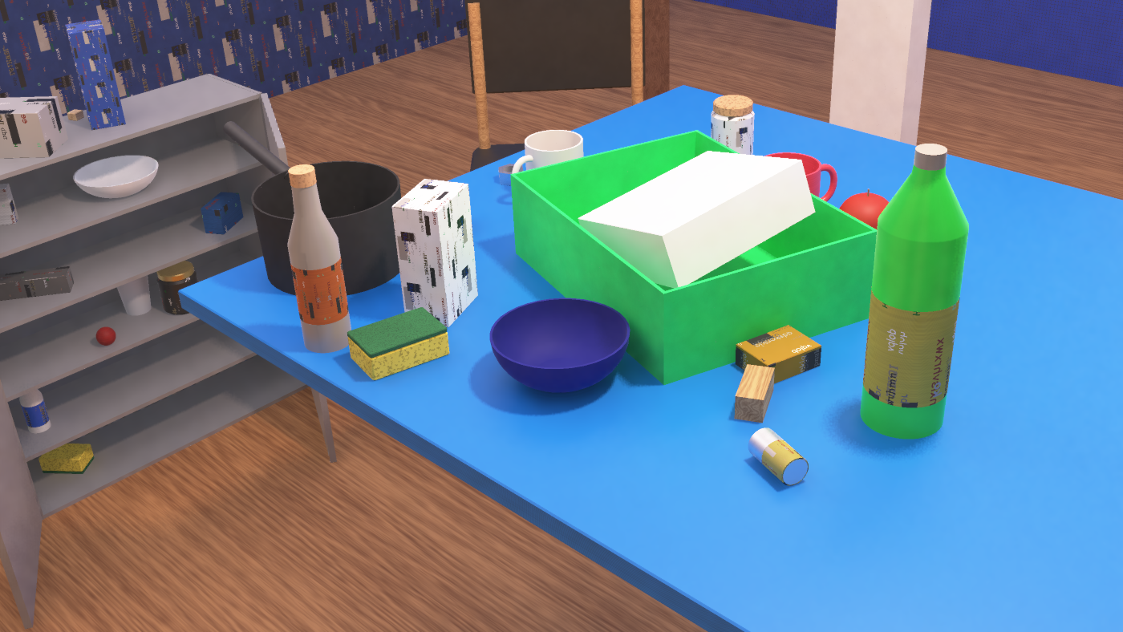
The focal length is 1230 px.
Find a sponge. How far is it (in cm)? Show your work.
Position in the image: (398, 343)
Endpoints: (352, 359), (446, 327)
Span in the image = √((446 − 352)² + (359 − 327)²) = 99 px
Real span ≈ 11.8 cm
Depth = focal length × real span ÷ span in the image = 1230 × 11.8 ÷ 99 = 146.6 cm
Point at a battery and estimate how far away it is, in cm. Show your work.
Position in the image: (778, 456)
Endpoints: (753, 433), (802, 479)
Span in the image = √((802 − 753)² + (479 − 433)²) = 67 px
Real span ≈ 6.8 cm
Depth = focal length × real span ÷ span in the image = 1230 × 6.8 ÷ 67 = 124.8 cm
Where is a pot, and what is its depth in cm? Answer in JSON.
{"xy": [337, 198], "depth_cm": 177.4}
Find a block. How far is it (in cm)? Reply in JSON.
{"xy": [754, 393], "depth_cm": 133.7}
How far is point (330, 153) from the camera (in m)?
4.302
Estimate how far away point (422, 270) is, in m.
1.524
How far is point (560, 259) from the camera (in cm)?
159.0
